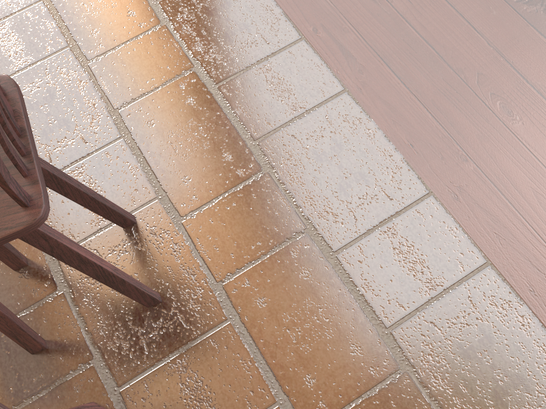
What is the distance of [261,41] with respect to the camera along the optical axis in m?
2.23

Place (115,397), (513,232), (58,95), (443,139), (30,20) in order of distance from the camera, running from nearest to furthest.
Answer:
(115,397) → (513,232) → (443,139) → (58,95) → (30,20)

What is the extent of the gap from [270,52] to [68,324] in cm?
126

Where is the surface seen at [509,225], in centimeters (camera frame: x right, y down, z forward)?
(80, 7, 188)

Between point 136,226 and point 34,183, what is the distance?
89cm

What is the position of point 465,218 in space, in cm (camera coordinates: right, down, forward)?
(66, 5, 189)

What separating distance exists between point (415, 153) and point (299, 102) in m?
0.48

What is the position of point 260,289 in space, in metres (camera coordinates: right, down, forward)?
(-0.04, 0.28, 1.84)

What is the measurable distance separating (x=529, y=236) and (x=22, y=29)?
2.16 meters

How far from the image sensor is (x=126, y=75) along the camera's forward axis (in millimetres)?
2207

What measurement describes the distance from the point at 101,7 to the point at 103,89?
0.43 m

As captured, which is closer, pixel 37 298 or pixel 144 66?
pixel 37 298

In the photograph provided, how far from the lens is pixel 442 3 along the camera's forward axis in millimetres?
2248

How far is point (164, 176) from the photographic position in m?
2.02

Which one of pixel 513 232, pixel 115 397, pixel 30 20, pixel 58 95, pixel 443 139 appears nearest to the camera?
pixel 115 397

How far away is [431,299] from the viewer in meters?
1.80

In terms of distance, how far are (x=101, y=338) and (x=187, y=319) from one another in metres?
0.29

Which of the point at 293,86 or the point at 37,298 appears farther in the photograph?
the point at 293,86

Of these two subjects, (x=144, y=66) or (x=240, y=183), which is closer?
(x=240, y=183)

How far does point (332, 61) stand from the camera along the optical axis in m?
2.17

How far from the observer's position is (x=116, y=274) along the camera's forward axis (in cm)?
156

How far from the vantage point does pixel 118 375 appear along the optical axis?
1.77m

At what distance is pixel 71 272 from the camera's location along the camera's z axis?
6.26ft
